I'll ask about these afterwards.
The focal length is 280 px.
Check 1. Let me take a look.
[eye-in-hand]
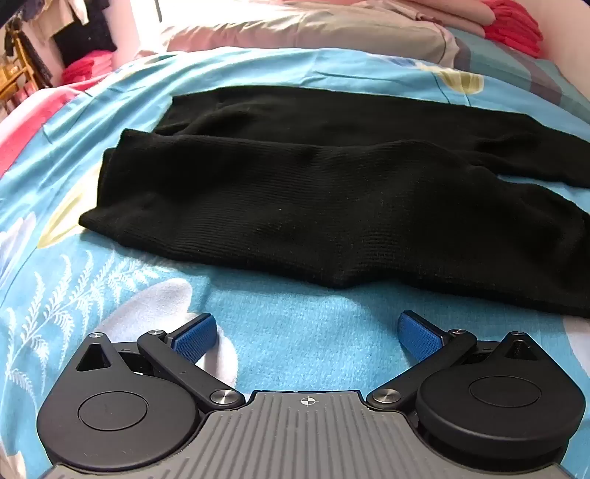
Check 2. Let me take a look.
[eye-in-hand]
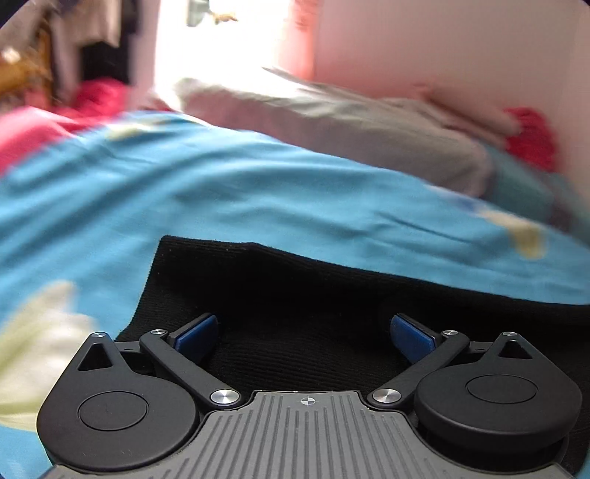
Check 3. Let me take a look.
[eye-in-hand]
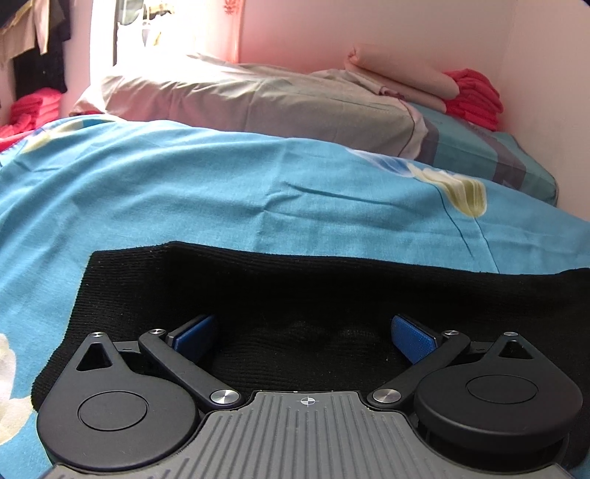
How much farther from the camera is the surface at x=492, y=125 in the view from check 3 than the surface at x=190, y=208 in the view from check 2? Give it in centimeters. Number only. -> 80.7
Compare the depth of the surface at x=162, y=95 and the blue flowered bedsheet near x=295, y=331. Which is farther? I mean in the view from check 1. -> surface at x=162, y=95
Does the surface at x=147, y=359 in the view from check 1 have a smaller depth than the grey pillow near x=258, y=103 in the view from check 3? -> yes
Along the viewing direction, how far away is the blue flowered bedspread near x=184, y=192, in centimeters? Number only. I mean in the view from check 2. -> 23.9
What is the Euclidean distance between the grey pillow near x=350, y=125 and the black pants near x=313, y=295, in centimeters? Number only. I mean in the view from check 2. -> 67.1
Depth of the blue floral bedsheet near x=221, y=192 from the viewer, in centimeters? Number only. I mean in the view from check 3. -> 22.5
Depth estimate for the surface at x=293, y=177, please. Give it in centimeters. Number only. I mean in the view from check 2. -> 28.4
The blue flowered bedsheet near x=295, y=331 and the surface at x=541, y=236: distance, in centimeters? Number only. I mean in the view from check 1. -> 18.3
